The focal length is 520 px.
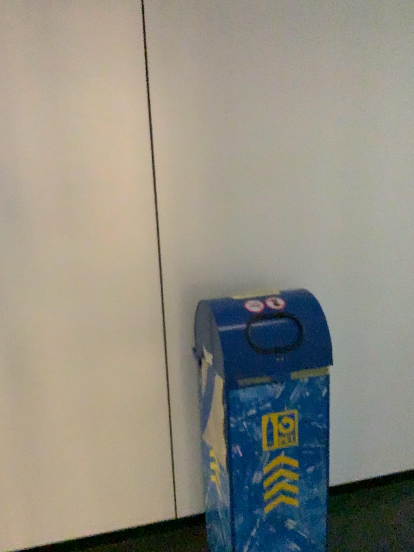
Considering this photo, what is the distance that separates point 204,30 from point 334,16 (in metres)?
0.50

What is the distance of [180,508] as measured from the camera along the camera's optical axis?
222 centimetres

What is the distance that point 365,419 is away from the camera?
2346mm

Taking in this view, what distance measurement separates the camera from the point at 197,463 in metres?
2.18

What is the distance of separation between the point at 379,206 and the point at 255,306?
0.81 m

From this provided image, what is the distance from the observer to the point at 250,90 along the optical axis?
1902 mm

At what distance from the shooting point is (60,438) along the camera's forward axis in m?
2.01

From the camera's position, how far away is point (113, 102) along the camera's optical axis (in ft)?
5.90

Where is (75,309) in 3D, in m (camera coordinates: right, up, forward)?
(-0.49, -0.12, 1.92)

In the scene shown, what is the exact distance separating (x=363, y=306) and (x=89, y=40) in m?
1.49

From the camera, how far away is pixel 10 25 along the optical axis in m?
1.67

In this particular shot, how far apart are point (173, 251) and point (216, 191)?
280 millimetres

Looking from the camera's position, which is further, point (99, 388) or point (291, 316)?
point (99, 388)

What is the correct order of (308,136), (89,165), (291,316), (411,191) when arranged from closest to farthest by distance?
(291,316)
(89,165)
(308,136)
(411,191)

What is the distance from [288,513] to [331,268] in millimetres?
959

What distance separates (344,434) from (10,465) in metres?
1.43

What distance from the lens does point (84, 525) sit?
83.3 inches

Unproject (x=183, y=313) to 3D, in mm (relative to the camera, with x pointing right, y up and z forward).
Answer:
(-94, -150, 2028)

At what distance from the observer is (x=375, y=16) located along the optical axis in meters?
1.96

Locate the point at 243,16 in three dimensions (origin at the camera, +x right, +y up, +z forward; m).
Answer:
(0.13, 0.92, 1.84)

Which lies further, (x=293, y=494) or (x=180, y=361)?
(x=180, y=361)

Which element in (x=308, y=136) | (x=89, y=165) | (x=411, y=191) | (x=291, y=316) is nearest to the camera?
(x=291, y=316)

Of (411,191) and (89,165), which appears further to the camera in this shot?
(411,191)
